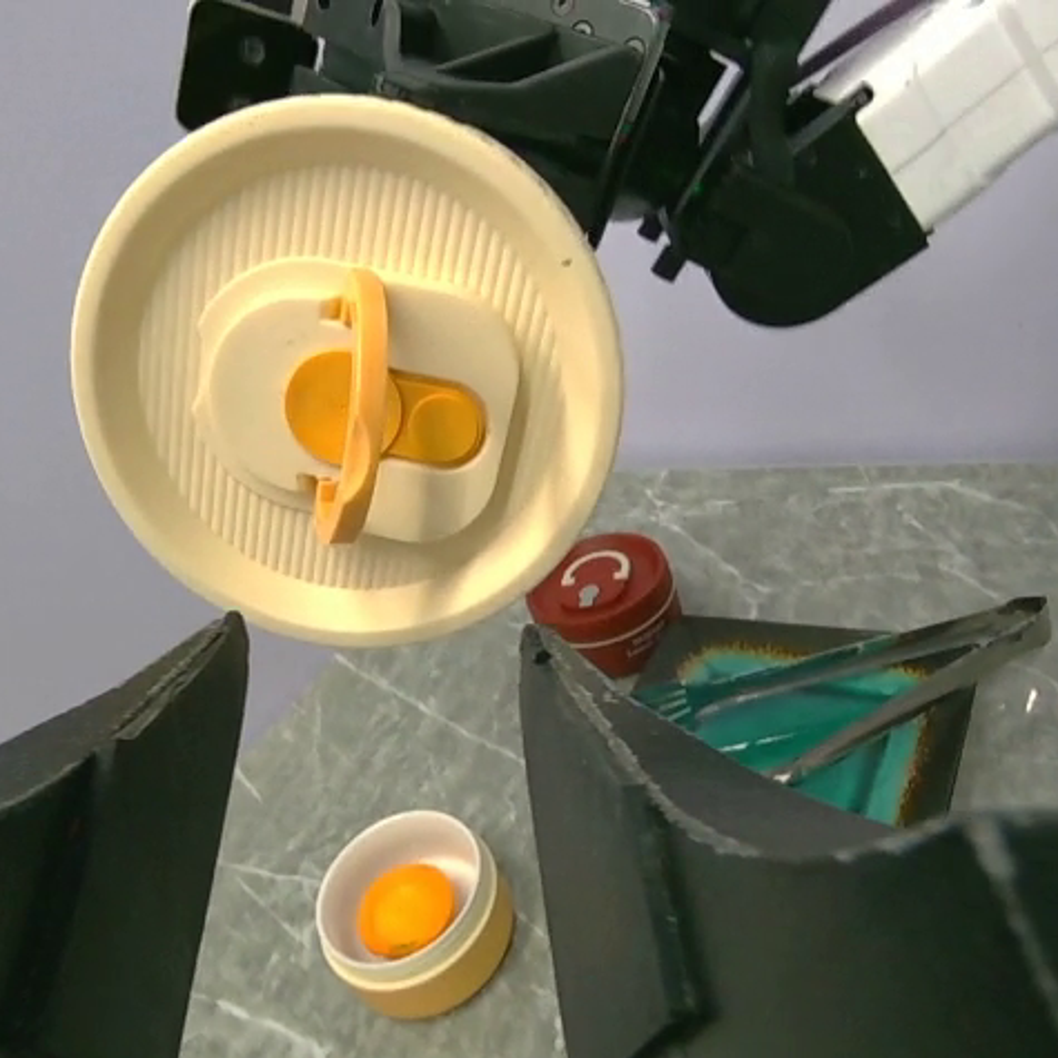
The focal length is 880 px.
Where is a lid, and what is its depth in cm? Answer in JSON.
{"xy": [410, 212], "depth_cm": 16.5}
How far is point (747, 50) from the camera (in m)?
0.276
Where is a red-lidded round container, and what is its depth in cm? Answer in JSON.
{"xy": [609, 600], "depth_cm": 66.7}
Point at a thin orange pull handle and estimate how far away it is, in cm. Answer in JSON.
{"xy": [341, 500], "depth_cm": 16.7}
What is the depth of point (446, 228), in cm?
16.6
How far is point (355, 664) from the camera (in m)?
0.843
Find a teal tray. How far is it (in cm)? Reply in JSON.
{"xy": [896, 780], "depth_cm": 49.9}
